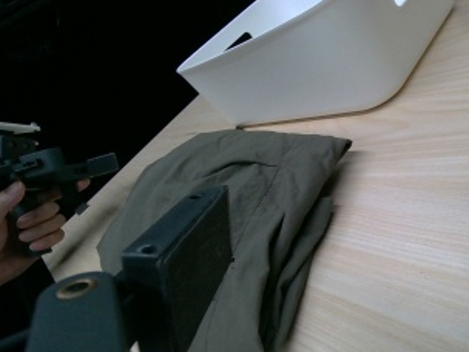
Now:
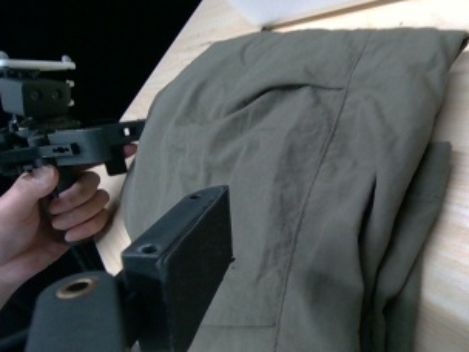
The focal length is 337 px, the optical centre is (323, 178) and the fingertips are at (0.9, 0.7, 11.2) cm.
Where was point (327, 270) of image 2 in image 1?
[249, 265]
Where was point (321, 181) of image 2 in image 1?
[255, 216]
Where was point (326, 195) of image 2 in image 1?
[257, 223]
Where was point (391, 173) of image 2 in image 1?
[292, 212]
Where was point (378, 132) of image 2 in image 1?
[290, 188]
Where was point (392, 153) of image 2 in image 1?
[294, 200]
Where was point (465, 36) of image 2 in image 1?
[347, 142]
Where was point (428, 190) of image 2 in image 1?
[315, 224]
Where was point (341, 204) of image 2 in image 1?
[264, 228]
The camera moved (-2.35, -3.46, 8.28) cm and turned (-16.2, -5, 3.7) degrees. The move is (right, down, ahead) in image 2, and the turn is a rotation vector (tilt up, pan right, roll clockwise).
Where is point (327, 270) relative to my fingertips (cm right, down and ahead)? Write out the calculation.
Match in image 1: (249, 265)
Lens distortion: small
With the camera's turn undone = (249, 265) rotated by (16.2, 5, -3.7) degrees = (284, 171)
Disparity in y = 171 − 270 = -99 px
Pixels from centre = 171 − 178 = -7 px
Depth = (focal length × move down − pixels from centre × move ahead) ÷ disparity = (337 × (-3.46) − (-7) × 8.28) ÷ (-99) = (-1166.02 − (-57.96)) ÷ (-99) = -1108.06 ÷ (-99) = 11.2 cm
Right of the camera = (x − centre x) × depth ÷ focal length = (327 − 323) × 11.2 ÷ 337 = 0.1 cm
Down from the camera = (y − centre y) × depth ÷ focal length = (270 − 178) × 11.2 ÷ 337 = 3.1 cm
Offset = (right, down, depth) − fingertips = (0.1, 3.1, 11.2) − (0.9, 0.7, 11.2) = (-0.8, 2.4, 0.0) cm
Between the fingers? no
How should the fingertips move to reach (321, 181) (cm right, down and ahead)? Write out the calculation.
Match in image 1: (255, 216)
Lens distortion: small
With the camera's turn undone = (255, 216) rotated by (16.2, 5, -3.7) degrees = (284, 123)
Disparity in y = 123 − 181 = -58 px
Pixels from centre = 123 − 178 = -55 px
Depth = (focal length × move down − pixels from centre × move ahead) ÷ disparity = (337 × (-3.46) − (-55) × 8.28) ÷ (-58) = (-1166.02 − (-455.4)) ÷ (-58) = -710.62 ÷ (-58) = 12.3 cm
Right of the camera = (x − centre x) × depth ÷ focal length = (321 − 323) × 12.3 ÷ 337 = -0.1 cm
Down from the camera = (y − centre y) × depth ÷ focal length = (181 − 178) × 12.3 ÷ 337 = 0.1 cm
Offset = (right, down, depth) − fingertips = (-0.1, 0.1, 12.3) − (0.9, 0.7, 11.2) = (-1.0, -0.6, 1.1) cm
Between the fingers? maybe
